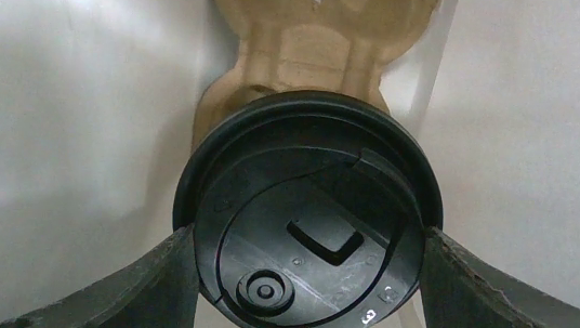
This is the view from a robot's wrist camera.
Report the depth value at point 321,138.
5 in.
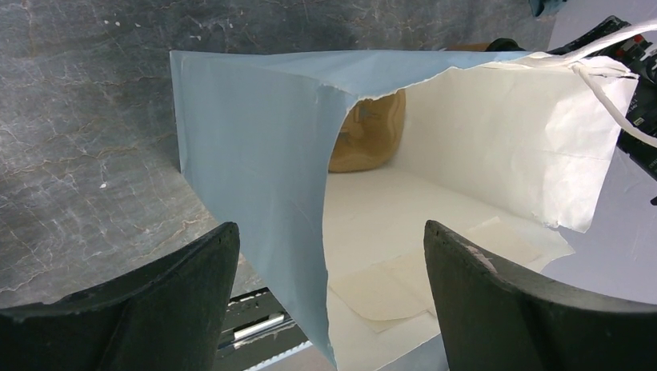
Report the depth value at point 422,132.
14 in.
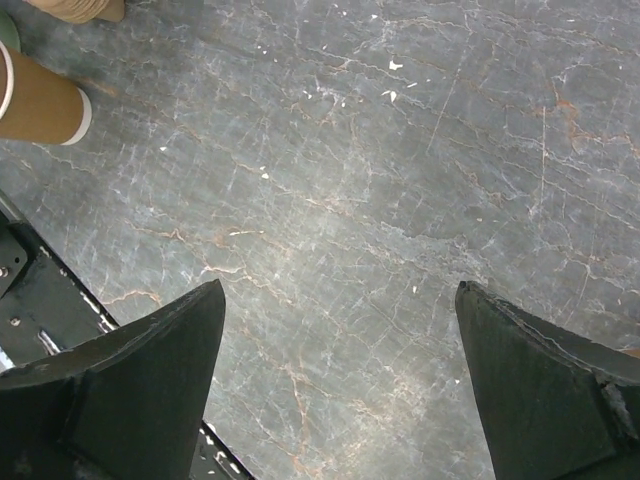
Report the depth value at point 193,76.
16 in.
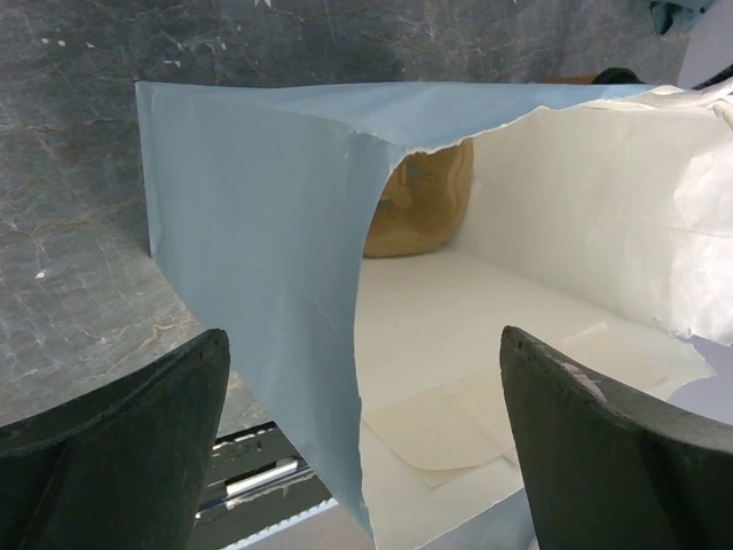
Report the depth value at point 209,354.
5 in.
